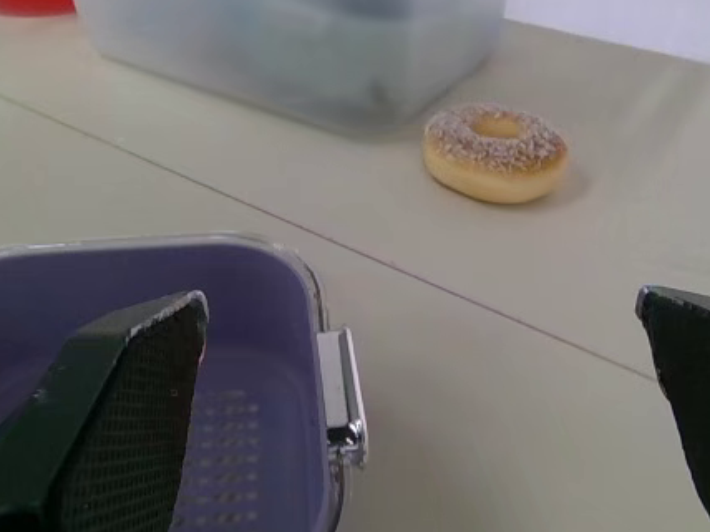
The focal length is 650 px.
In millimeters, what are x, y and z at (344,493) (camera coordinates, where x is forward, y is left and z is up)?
(166, 3, -58)

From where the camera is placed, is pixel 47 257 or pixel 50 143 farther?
pixel 50 143

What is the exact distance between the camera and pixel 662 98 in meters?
0.508

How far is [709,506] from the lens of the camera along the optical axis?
8.2cm

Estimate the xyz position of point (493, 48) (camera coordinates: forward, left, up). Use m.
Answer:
(0.576, -0.124, 0.195)

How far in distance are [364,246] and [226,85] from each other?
202 mm

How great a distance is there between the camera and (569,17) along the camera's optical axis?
710 mm

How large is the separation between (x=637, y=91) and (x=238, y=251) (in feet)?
1.365

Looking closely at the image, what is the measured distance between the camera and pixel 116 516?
67mm

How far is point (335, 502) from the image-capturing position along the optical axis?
16.3cm

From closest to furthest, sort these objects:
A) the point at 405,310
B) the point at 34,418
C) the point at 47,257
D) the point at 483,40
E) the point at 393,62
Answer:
1. the point at 34,418
2. the point at 47,257
3. the point at 405,310
4. the point at 393,62
5. the point at 483,40

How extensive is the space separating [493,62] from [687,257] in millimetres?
288

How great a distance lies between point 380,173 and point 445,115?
2.21 inches

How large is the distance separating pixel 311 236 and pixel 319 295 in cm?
15.2

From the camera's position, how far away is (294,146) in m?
0.455

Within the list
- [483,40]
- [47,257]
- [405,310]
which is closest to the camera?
[47,257]

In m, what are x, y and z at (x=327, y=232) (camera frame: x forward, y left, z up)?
(0.379, 0.016, 0.019)

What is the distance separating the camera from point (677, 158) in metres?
0.431

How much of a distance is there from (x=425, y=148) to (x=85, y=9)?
0.329 m

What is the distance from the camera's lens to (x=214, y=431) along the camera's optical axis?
0.257 m

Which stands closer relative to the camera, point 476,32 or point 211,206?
point 211,206

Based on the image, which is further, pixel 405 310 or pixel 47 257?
pixel 405 310

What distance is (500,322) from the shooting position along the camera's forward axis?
0.321 meters
